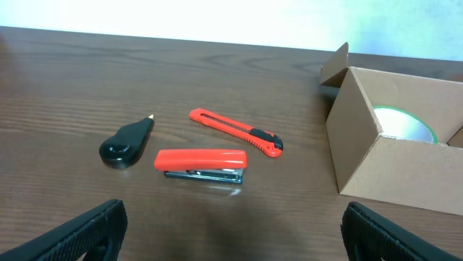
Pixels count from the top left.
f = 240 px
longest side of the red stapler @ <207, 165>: 10.0 centimeters
